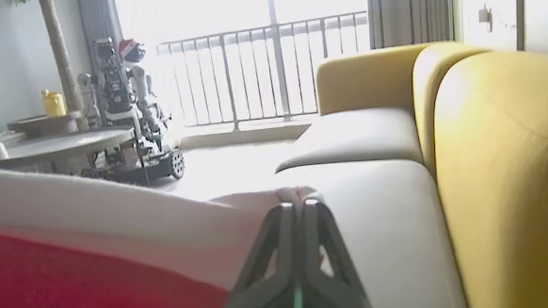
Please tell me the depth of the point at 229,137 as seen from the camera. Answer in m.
3.89 m.
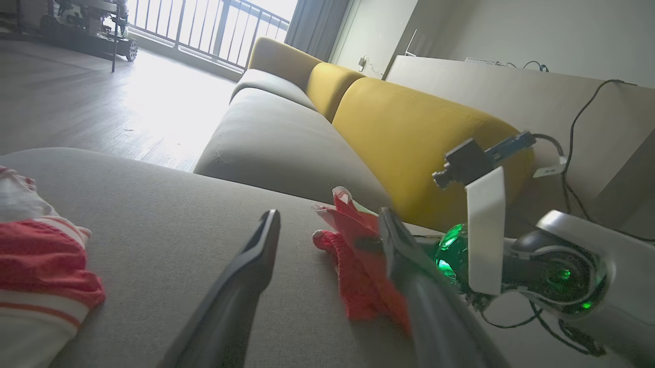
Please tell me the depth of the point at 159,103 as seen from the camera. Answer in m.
1.61 m.
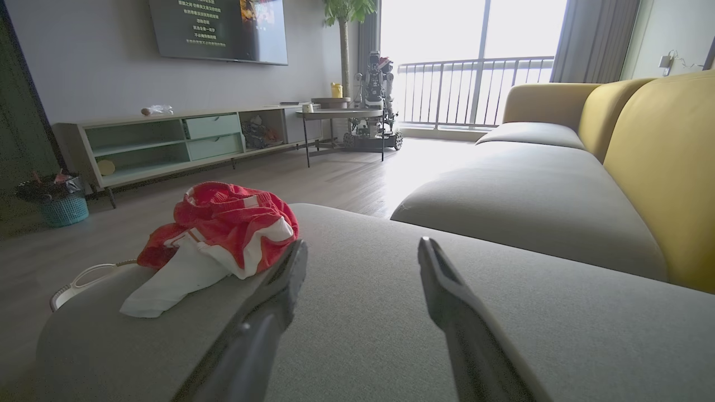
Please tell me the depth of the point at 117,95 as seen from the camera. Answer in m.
1.83 m.
